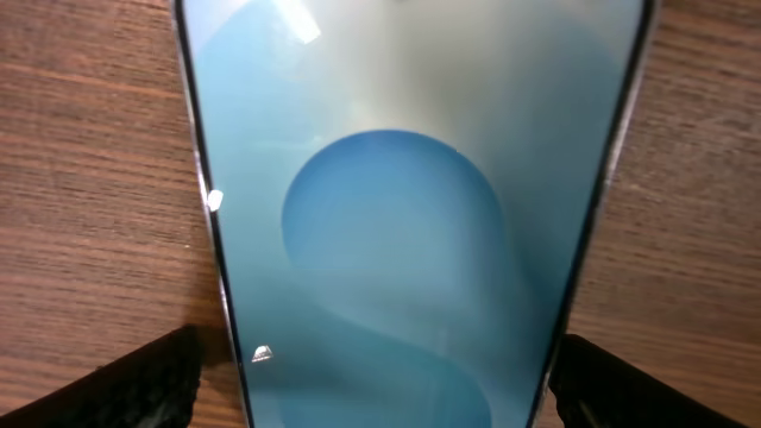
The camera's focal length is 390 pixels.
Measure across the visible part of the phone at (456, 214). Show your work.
True size ≈ 8.1 cm
Edge pixels: (207, 214), (593, 214)
Size in pixels = 593 - 207 = 386 px
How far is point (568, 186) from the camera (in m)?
0.08
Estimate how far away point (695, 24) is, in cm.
6.8
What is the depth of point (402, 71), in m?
0.07
